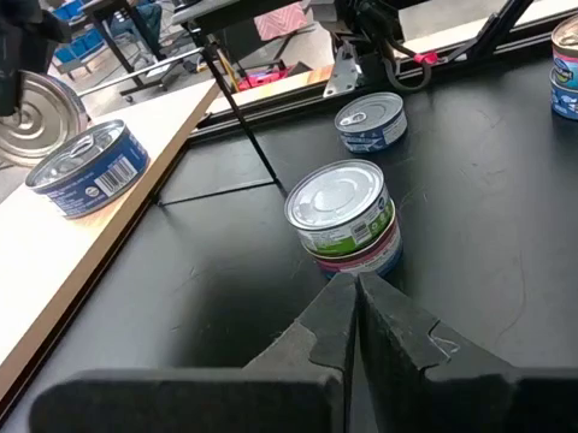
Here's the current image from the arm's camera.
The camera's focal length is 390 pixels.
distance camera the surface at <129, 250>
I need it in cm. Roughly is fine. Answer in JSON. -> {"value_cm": 54}
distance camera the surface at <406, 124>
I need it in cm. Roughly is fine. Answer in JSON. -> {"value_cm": 47}
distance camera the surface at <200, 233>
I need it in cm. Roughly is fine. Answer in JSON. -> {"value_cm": 50}
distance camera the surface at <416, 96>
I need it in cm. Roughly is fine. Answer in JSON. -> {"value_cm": 51}
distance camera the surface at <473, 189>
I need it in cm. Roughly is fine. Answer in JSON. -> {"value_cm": 35}
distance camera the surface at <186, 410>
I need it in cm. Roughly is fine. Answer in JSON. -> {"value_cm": 4}
